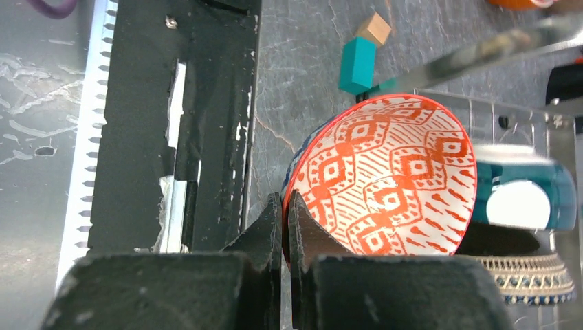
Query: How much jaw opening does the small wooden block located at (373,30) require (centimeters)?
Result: 3.0
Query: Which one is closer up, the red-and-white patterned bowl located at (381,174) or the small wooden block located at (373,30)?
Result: red-and-white patterned bowl
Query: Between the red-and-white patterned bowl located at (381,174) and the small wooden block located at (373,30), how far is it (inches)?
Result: 7.9
